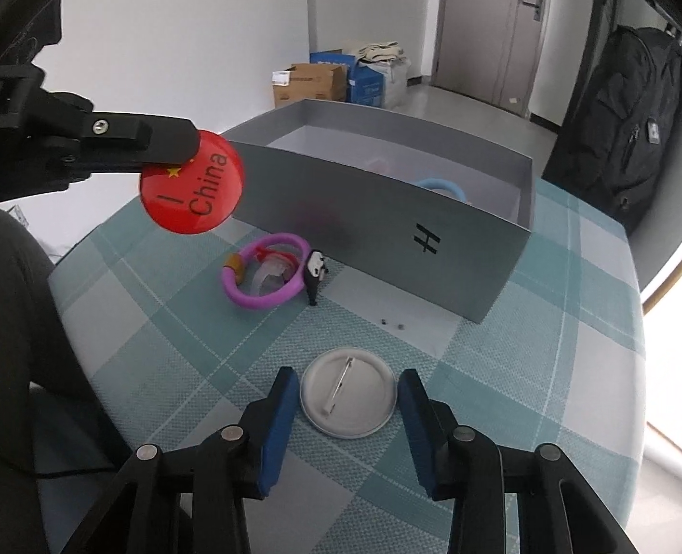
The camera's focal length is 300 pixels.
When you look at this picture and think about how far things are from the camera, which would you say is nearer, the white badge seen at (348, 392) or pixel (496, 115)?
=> The white badge seen at (348, 392).
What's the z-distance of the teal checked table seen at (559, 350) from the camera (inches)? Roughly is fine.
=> About 5 in.
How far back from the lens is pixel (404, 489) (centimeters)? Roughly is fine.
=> About 9 cm.
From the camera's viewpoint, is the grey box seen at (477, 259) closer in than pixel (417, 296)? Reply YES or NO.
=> YES.
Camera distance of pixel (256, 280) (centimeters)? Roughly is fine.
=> About 14 cm.
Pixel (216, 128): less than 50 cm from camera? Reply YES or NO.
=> NO.
